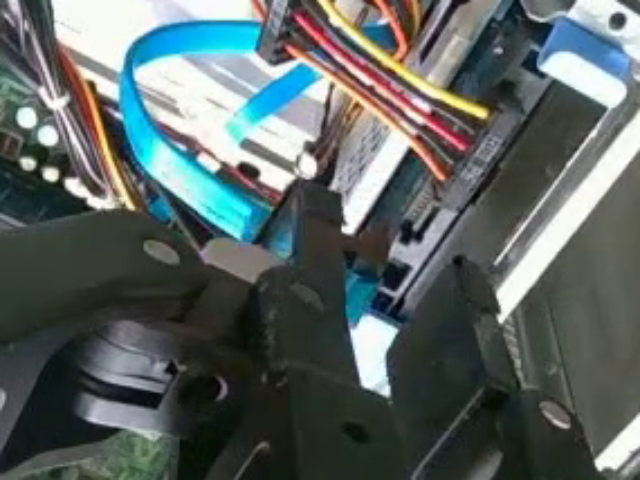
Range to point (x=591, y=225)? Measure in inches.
13.0 inches
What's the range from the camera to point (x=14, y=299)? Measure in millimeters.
93 millimeters
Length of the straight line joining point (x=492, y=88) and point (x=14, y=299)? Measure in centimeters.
11.6 centimeters
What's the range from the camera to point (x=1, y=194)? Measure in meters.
0.333 meters
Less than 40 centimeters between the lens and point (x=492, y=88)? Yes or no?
yes
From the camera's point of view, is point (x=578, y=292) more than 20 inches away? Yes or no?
no
